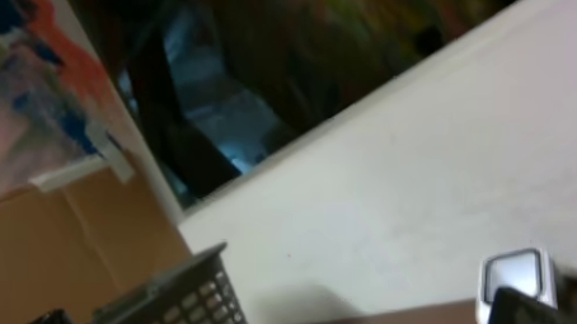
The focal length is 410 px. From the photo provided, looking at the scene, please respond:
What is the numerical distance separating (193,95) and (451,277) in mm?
677

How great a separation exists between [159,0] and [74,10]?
1.168ft

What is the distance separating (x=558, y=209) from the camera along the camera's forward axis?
561mm

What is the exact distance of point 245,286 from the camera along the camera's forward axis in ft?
3.388

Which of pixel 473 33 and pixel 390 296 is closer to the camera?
pixel 473 33

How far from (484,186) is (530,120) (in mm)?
111

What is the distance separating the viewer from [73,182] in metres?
0.996

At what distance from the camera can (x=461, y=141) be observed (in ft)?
1.997

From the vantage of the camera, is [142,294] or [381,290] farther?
[381,290]

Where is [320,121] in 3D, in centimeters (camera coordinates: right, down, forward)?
(6.1, -7.7, 79.9)

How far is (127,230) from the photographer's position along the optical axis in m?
1.051

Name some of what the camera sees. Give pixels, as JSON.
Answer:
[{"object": "scanner", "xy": [515, 278]}]

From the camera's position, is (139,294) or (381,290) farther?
(381,290)

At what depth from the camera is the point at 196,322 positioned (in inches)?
23.53

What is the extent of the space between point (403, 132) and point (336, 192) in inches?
7.00

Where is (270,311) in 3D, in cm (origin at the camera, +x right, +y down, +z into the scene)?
(-4.6, 37.3, 100.6)

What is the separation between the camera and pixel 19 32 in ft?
3.389

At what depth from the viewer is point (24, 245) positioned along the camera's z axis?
34.37 inches
